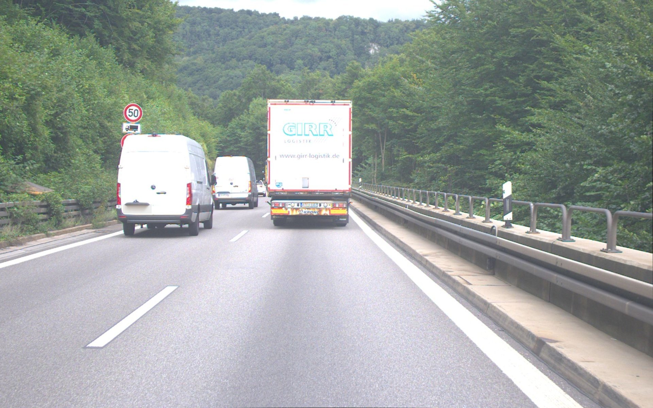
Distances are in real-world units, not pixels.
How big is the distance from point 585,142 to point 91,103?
17866 millimetres

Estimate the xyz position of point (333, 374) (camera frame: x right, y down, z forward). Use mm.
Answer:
(72, 1386, 9294)

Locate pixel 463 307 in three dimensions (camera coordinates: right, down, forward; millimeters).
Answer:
(1692, 1303, 14201)

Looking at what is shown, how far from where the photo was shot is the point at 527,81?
2132 inches

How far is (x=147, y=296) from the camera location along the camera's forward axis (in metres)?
15.1

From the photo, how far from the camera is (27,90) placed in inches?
1166

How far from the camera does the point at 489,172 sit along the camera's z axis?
6340cm

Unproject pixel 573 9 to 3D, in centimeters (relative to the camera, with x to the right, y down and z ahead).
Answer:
(1143, -869, 5347)

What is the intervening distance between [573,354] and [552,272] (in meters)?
3.50

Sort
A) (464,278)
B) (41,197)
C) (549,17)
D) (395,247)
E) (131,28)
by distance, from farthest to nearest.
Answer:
(131,28) > (549,17) > (41,197) > (395,247) > (464,278)

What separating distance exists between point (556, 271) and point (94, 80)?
3387 cm

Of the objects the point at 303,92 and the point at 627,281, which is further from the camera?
the point at 303,92

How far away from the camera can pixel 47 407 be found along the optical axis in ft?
25.8

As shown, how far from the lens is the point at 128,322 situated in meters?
12.6

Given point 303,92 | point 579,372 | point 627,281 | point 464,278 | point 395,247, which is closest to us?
point 579,372

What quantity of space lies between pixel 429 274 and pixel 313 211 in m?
15.8

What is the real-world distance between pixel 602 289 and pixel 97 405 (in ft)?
16.2

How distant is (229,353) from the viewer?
10463mm

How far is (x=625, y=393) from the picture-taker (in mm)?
7805

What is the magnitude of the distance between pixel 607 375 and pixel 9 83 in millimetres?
24238

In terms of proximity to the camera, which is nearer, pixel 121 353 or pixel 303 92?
pixel 121 353

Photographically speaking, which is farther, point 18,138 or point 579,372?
point 18,138

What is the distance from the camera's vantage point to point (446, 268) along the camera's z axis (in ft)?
61.9
